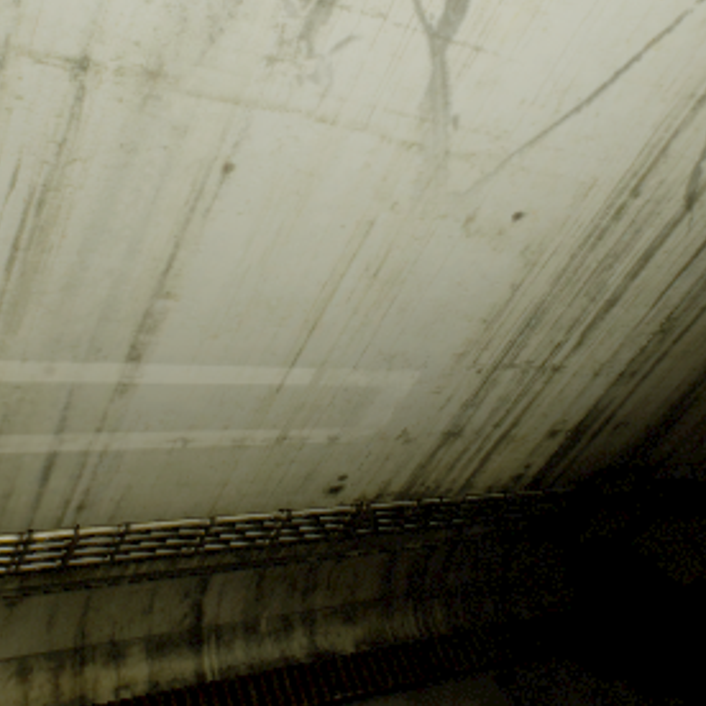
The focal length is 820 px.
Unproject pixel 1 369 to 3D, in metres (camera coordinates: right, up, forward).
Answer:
(-1.31, -0.04, 3.08)

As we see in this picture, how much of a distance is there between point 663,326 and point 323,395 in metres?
2.10

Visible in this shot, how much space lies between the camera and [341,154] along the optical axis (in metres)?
2.90

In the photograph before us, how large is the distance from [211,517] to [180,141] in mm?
2340

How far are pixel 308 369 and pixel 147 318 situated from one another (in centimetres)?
89

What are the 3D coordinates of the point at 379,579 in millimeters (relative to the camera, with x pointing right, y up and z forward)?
(165, -1392, 5621)

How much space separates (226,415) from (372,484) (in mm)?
1288

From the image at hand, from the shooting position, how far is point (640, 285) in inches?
171

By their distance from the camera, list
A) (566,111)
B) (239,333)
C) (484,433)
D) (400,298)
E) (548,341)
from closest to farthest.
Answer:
(566,111) < (239,333) < (400,298) < (548,341) < (484,433)

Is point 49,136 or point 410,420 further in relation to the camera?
point 410,420

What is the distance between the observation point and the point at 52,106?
2.34 m

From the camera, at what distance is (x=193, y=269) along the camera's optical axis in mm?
3057

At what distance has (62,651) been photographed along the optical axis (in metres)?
4.51

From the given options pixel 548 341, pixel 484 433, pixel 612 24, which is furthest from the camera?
pixel 484 433

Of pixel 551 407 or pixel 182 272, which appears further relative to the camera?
pixel 551 407

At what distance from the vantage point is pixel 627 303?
14.5ft

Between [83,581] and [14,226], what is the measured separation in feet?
7.76

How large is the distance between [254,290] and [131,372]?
23.7 inches

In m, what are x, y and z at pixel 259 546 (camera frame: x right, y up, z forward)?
(-0.52, -1.01, 4.76)

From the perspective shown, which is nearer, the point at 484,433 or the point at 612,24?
the point at 612,24

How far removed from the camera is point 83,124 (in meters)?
2.42

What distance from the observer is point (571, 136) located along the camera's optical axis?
3292 mm

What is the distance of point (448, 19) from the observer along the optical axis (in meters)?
2.63
